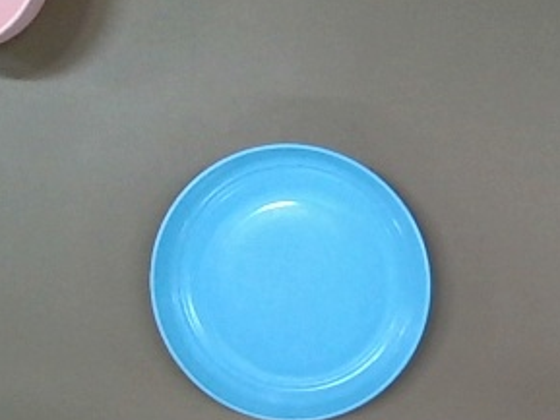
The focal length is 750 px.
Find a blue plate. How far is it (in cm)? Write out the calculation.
Pixel: (289, 279)
Edges: (152, 283), (429, 283)
Apparent size = 429 − 152 = 277 px
Physical size ≈ 19.9 cm
Depth = focal length × physical size ÷ apparent size = 750 × 19.9 ÷ 277 = 53.9 cm
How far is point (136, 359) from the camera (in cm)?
56.4
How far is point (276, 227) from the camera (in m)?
0.542
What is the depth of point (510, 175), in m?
0.538
